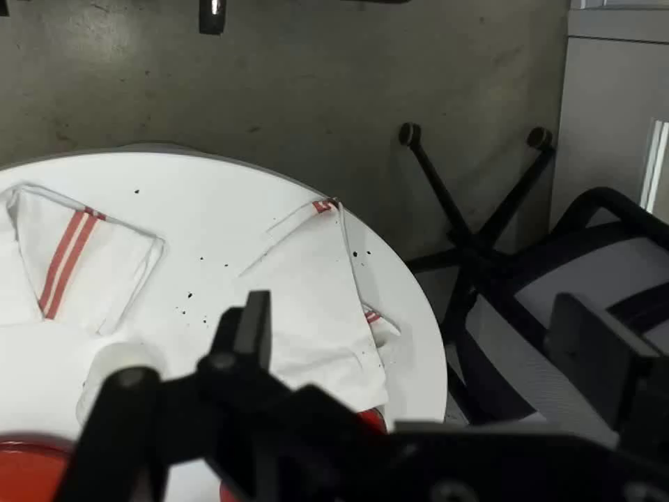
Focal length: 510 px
**Question:** Distance of the surface at (x=350, y=327) from the lens in centimeters? Answer in a sentence.
**Answer:** The surface at (x=350, y=327) lies at roughly 66.9 centimetres from the camera.

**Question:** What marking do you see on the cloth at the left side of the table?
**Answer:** It has red stripes running across the white fabric.

**Question:** Measured from the camera, is the surface at (x=566, y=331) farther than the surface at (x=247, y=260)?
**Answer:** No.

**Question:** What's the z-distance of the office chair located at (x=526, y=364) from the camera in centimeters? Answer in a sentence.
**Answer:** The range from the camera to the office chair located at (x=526, y=364) is 87.0 centimetres.

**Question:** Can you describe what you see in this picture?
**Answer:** I'm looking down at a round white table with white cloths, dark crumbs and some red objects partly in view, with an office chair beside it on a grey floor and dark gripper parts in the foreground.

